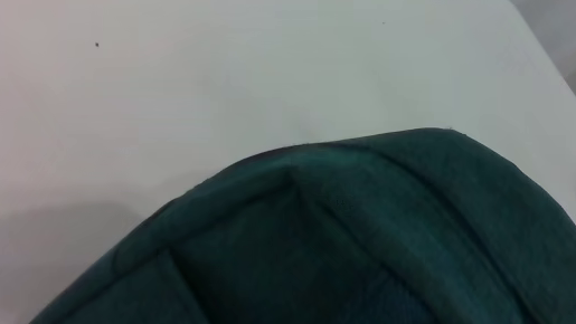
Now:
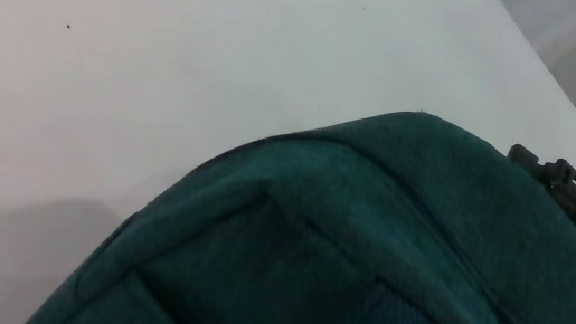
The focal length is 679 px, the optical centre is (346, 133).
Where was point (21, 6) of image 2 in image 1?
[56, 24]
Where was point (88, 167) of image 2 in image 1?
[117, 182]
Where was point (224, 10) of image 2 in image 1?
[248, 26]
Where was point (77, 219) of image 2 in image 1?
[106, 233]
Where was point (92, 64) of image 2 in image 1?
[122, 80]
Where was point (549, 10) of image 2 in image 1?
[569, 22]
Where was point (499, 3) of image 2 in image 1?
[518, 17]
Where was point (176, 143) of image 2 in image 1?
[200, 158]
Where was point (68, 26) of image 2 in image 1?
[100, 43]
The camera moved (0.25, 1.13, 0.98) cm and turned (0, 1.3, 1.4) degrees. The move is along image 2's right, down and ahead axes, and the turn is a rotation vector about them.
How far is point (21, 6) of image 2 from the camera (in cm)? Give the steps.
Same point in image 1: (56, 24)
Lens distortion: small
Without the rotation = (56, 24) rotated by (0, -1.3, -1.4) degrees = (35, 30)
Parallax in y = 30 - 6 = 24 px
Pixels from centre = 30 - 133 = -103 px
Depth = (focal length * move down - pixels from centre * move ahead) / parallax = (679 * 1.13 - (-103) * 0.98) / 24 = (767.27 - (-100.94)) / 24 = 868.21 / 24 = 36.2 cm
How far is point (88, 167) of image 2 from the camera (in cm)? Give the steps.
Same point in image 1: (117, 182)
Lens distortion: small
Without the rotation = (117, 182) rotated by (0, -1.3, -1.4) degrees = (101, 188)
Parallax in y = 188 - 167 = 21 px
Pixels from centre = 188 - 133 = 55 px
Depth = (focal length * move down - pixels from centre * move ahead) / parallax = (679 * 1.13 - 55 * 0.98) / 21 = (767.27 - 53.9) / 21 = 713.37 / 21 = 34.0 cm
